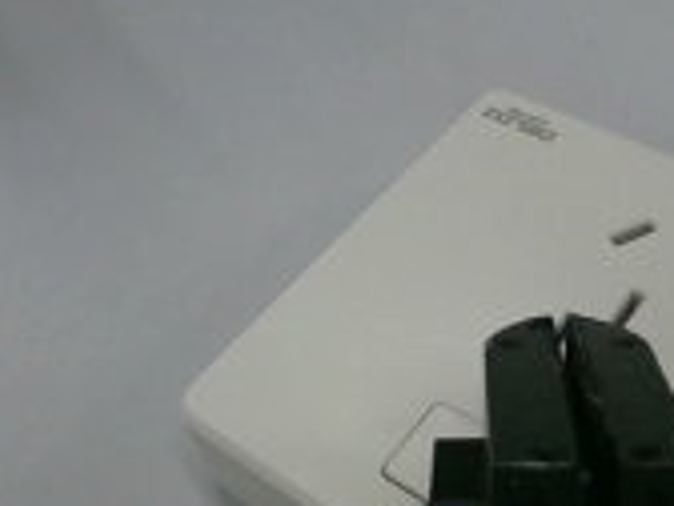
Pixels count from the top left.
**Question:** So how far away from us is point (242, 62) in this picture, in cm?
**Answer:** approx. 22.7 cm

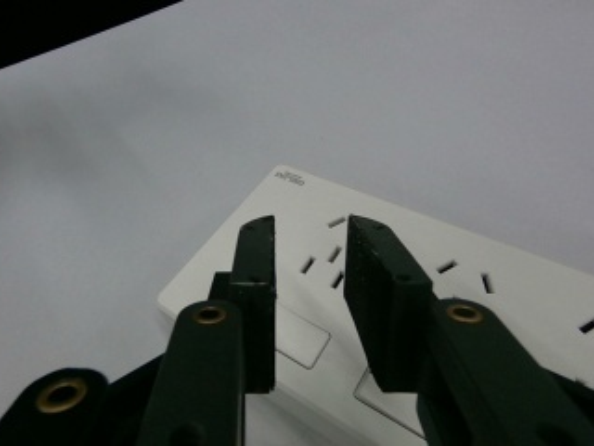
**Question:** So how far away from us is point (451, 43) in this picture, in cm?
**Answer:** approx. 29.0 cm

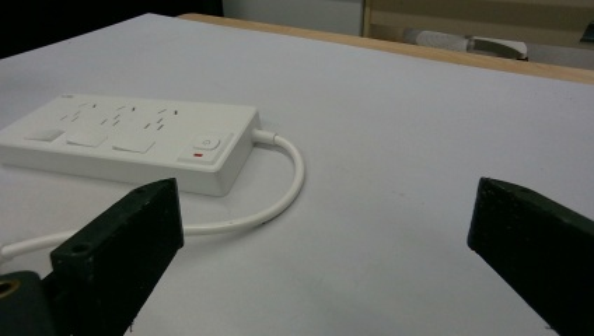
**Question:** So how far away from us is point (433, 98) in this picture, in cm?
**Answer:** approx. 30.1 cm

